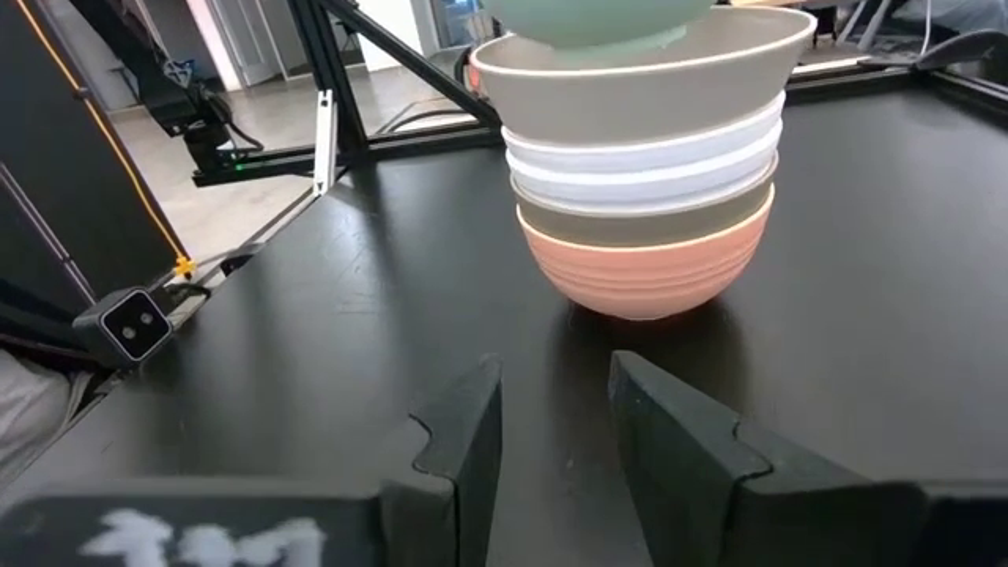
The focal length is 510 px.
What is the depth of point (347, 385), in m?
0.327
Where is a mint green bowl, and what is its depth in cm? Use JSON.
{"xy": [592, 29], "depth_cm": 22.7}
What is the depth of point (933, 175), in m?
0.408
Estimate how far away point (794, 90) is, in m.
0.621
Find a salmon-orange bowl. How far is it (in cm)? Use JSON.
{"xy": [638, 284], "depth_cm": 26.5}
